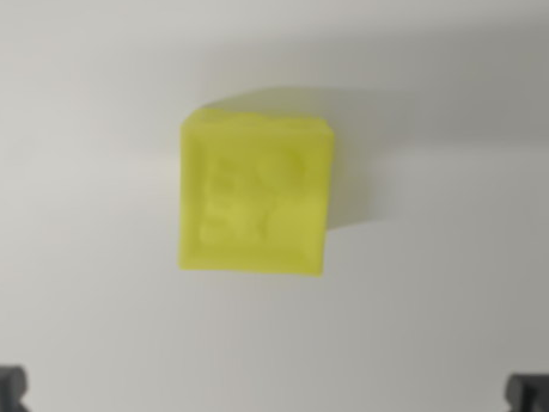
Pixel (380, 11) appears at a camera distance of 0.253 m.
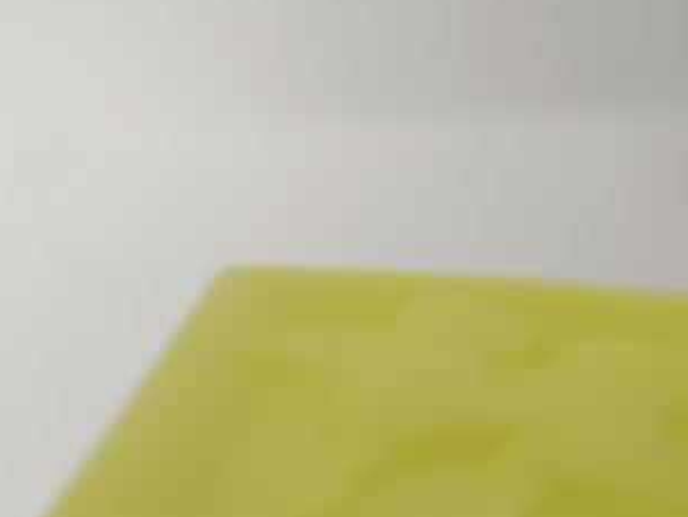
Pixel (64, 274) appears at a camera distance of 0.285 m.
